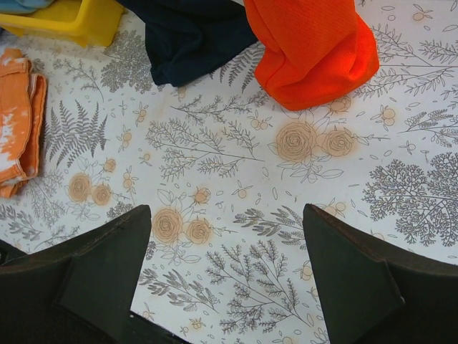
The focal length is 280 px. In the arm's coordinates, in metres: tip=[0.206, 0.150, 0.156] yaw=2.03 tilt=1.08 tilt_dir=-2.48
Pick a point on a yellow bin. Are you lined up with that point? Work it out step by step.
Yellow bin: at (83, 21)
Where the gripper would land if it went straight down: (279, 217)
Error right in the picture ≈ -0.215 m
Error up in the picture ≈ 0.230 m
Picture right, in the arm's axes = (cos(yaw), sin(yaw)) = (cos(2.03), sin(2.03)) = (-0.443, 0.896)
Picture up, in the arm's axes = (-sin(yaw), cos(yaw)) = (-0.896, -0.443)
Move = error right × picture right + error up × picture up = -0.215 × (-0.443, 0.896) + 0.230 × (-0.896, -0.443) = (-0.111, -0.295) m
New position = tip + move = (0.206, 0.150) + (-0.111, -0.295) = (0.095, -0.145) m
Length of the move = √((-0.111)² + (-0.295)²) = 0.315 m
Lined up (within 0.02 m)? 0.315 ≥ 0.02, so no
